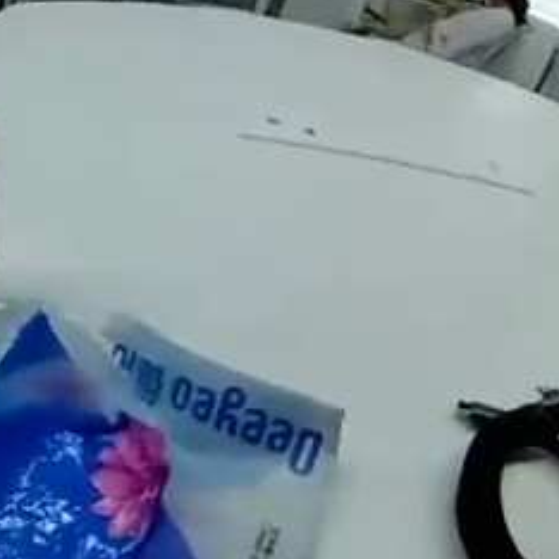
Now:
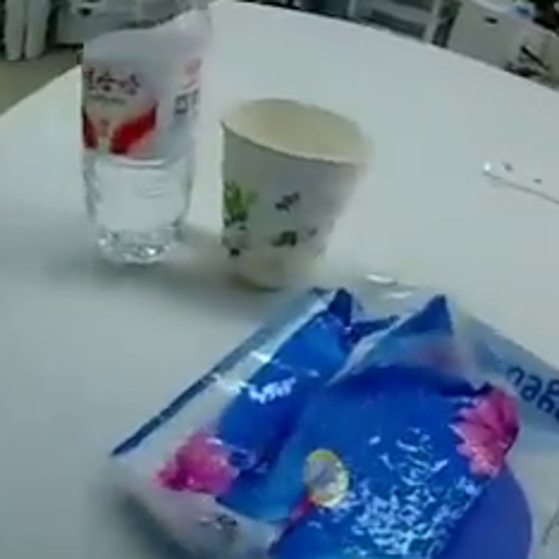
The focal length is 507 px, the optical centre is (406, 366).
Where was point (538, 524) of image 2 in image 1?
out of view
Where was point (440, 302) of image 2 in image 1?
[41, 324]
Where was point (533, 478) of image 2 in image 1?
[211, 529]
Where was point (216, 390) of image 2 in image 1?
out of view
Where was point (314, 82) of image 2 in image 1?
[72, 73]
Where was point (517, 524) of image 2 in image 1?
out of view
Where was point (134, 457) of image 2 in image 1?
out of view
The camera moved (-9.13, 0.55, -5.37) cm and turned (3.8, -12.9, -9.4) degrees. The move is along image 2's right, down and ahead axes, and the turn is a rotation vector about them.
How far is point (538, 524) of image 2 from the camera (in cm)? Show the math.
In image 1: out of view, so can't triangulate
Estimated depth: about 20.1 cm
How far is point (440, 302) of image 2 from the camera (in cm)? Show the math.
In image 1: (41, 324)
Lens distortion: too large to triangulate
Estimated depth: about 20.3 cm
